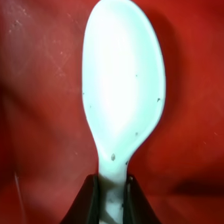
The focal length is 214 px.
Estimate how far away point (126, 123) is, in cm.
8.6
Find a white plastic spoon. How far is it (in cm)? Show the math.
Pixel: (123, 77)
Endpoints: (85, 112), (162, 112)
Apparent size = 162 - 85 = 77 px
Actual size ~ 3.1 cm
Distance from the camera = focal length * actual size / apparent size = 214 * 3.1 / 77 = 8.6 cm
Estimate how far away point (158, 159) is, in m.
0.093
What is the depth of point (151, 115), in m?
0.084
